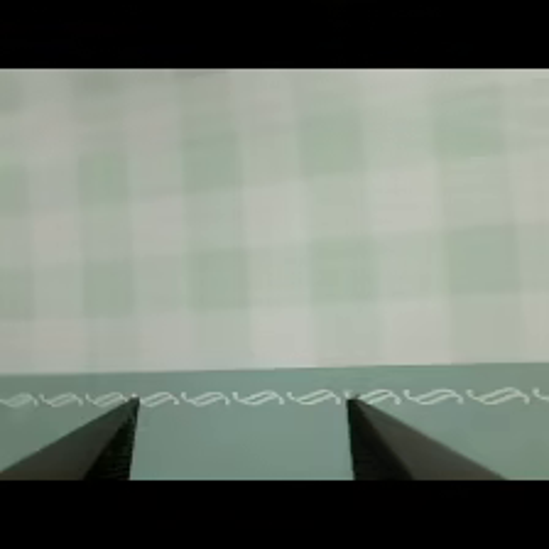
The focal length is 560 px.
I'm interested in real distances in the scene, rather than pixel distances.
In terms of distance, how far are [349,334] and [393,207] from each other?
3.36 inches

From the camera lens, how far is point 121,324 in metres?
0.405

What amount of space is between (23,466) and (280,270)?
25.9 cm

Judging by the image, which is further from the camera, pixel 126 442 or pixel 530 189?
pixel 530 189

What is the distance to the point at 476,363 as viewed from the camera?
0.343 m

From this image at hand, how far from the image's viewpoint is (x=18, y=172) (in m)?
0.433

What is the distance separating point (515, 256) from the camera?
33.5cm

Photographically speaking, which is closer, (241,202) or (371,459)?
(371,459)

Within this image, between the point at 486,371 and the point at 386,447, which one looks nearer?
the point at 386,447

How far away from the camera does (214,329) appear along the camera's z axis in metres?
0.387

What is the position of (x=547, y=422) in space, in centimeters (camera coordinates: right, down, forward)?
(18.0, 6.9, 32.9)

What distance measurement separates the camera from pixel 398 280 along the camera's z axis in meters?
0.354

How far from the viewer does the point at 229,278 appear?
0.385 meters

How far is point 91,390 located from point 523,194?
313 millimetres

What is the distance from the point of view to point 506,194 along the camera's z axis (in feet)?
1.102

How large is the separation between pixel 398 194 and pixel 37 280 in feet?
0.871

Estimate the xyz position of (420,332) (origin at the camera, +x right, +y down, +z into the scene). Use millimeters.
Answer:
(113, 17, 350)

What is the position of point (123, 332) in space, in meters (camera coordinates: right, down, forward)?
(-0.083, 0.020, 0.404)

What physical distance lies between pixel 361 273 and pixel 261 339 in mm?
79

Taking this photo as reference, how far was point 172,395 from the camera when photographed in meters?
0.394

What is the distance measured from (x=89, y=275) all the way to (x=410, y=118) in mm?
245
